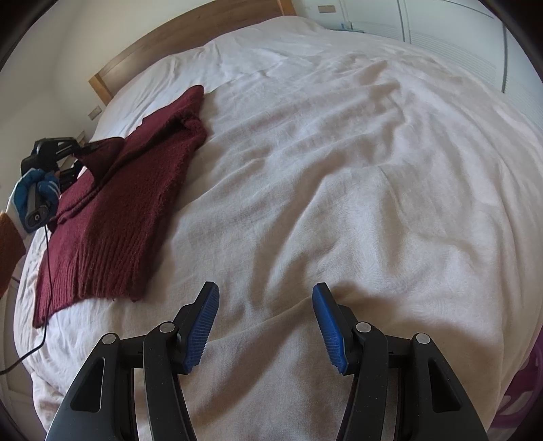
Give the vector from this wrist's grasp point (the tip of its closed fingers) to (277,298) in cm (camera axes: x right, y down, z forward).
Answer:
(0.5, 0.4, -0.2)

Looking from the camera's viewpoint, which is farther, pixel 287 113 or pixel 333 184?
pixel 287 113

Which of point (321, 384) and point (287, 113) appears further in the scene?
point (287, 113)

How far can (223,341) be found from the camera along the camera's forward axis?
11.7cm

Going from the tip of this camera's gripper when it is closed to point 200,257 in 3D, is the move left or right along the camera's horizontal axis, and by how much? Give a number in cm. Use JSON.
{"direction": "left", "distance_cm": 5.3}

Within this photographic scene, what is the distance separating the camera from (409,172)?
13.8 cm

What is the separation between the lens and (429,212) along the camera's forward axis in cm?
11.7

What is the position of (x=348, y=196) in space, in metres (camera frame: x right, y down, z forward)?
(0.059, -0.027, 0.144)

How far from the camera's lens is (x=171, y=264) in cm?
15.9

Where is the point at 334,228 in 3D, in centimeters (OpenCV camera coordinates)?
(4.5, -0.3, 13.8)

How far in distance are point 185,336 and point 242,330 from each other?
5.7 centimetres

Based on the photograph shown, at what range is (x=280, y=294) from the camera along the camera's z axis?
0.13m

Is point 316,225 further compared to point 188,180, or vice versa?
point 188,180

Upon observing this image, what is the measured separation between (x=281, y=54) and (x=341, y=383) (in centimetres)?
68.2

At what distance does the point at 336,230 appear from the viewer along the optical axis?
137mm

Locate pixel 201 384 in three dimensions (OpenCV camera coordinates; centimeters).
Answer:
(-4.2, 9.5, 10.2)

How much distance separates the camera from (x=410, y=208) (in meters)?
0.12

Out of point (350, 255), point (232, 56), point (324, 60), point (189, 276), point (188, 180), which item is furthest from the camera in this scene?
point (232, 56)

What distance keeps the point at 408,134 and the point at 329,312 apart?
0.19 meters

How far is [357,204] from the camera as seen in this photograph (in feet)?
0.46

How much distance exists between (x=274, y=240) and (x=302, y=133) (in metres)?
0.12

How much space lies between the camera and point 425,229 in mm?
111

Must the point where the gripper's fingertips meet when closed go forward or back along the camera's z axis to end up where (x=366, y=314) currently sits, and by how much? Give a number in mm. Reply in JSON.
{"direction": "back", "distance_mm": 27}

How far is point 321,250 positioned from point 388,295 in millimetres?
53

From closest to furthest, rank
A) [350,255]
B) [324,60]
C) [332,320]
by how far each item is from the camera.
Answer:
[332,320]
[350,255]
[324,60]

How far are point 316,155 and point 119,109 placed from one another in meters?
1.37

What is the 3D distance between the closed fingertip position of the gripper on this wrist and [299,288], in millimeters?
19
